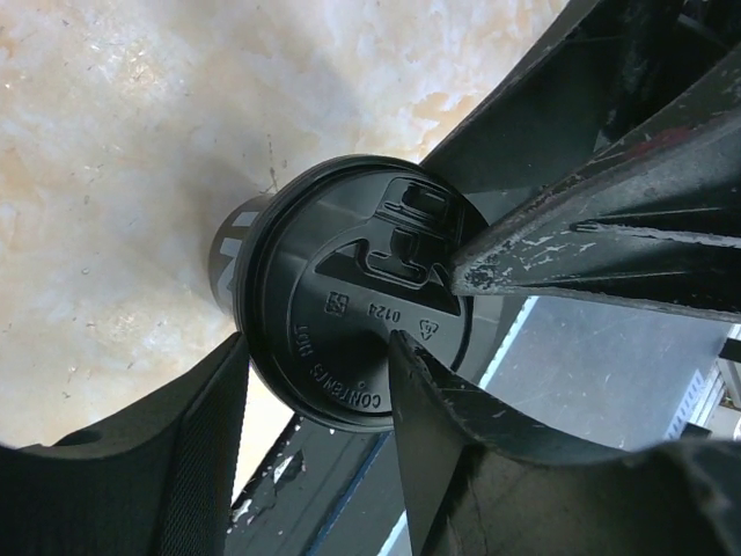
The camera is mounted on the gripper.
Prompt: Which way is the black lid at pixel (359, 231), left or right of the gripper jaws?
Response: right

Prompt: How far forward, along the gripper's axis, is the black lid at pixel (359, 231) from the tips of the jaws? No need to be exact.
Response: 1 in

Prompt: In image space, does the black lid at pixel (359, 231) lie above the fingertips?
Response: yes

